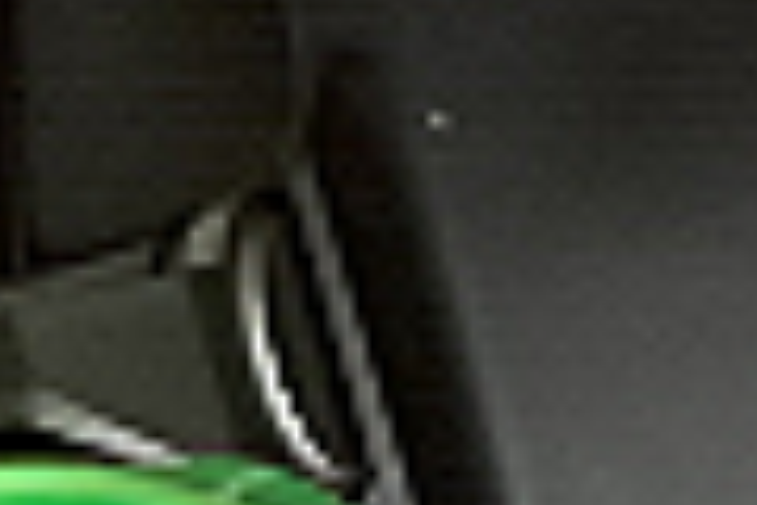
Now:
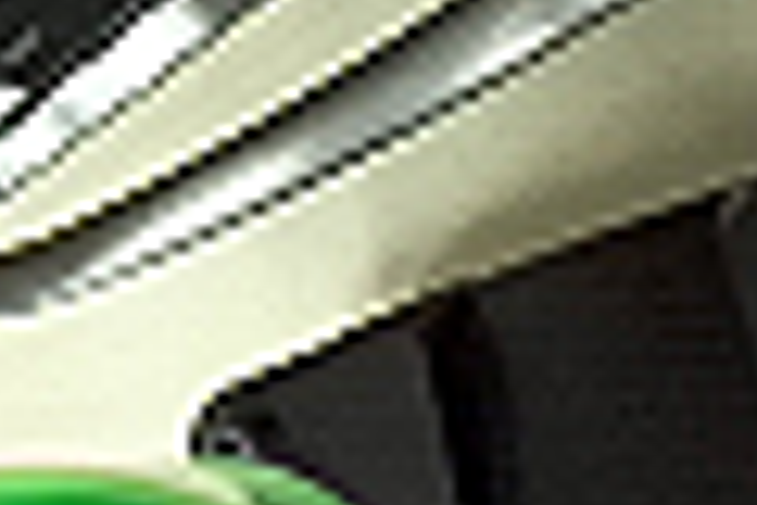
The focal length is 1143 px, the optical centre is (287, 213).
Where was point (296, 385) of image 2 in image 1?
out of view
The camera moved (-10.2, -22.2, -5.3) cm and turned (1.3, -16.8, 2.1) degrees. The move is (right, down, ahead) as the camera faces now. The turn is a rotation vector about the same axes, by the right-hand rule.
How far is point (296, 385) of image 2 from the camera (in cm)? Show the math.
Same point in image 1: out of view, so can't triangulate
Estimated depth ≈ 76.2 cm
